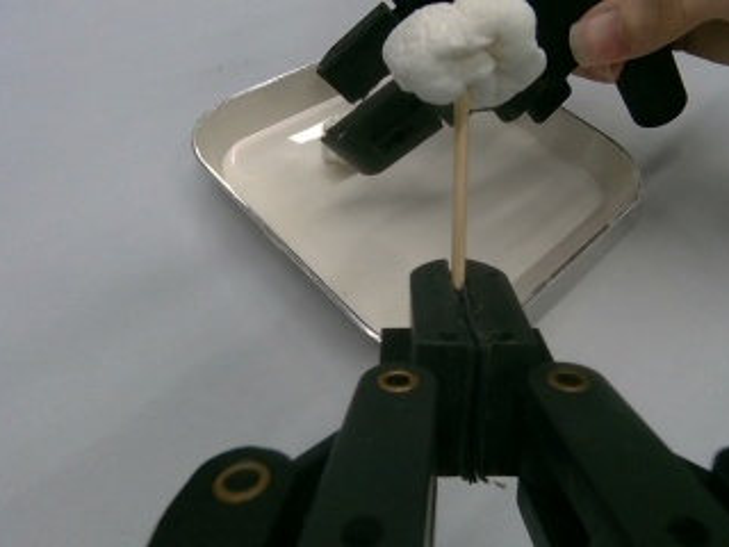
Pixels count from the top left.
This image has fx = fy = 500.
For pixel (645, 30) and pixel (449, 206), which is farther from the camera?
pixel (449, 206)

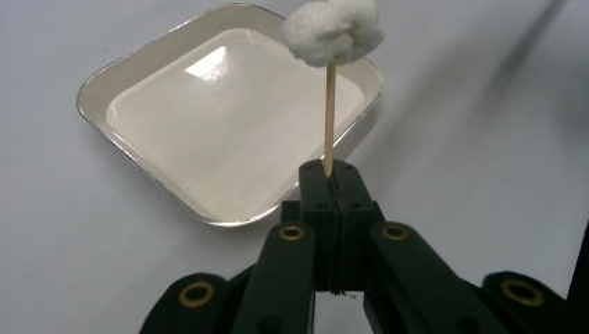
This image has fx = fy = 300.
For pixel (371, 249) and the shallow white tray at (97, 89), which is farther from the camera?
shallow white tray at (97, 89)

